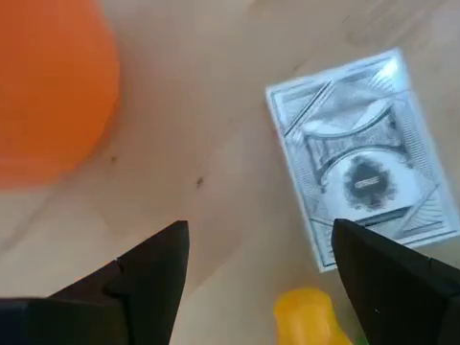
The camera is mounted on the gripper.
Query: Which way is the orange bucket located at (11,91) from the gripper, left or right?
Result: left
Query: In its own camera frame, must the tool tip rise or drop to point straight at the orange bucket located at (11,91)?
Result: up
